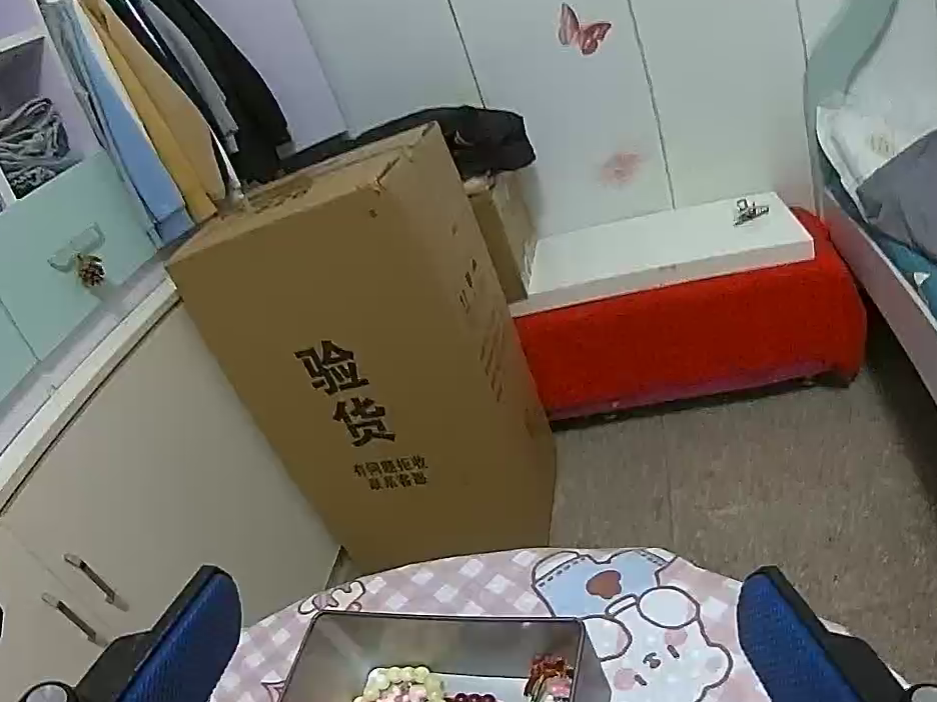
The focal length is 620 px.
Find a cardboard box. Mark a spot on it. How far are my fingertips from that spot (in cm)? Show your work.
Where the fingertips would meet: at (491, 570), depth ≈ 12.9 cm
Cardboard box: at (502, 215), depth ≈ 124.5 cm
Ahead = object depth − fingertip depth = 124.5 − 12.9 = 111.6 cm
Right of the fingertips ≈ 3.2 cm
Down from the fingertips ≈ -41.9 cm
Straight-line distance = √(ahead² + right² + down²) = √(111.6² + 3.2² + (-41.9)²) = 119.2 cm
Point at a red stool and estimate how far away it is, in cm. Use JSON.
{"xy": [758, 328], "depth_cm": 123.8}
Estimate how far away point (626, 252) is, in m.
1.35
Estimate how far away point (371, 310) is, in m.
0.93
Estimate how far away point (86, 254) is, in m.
0.89
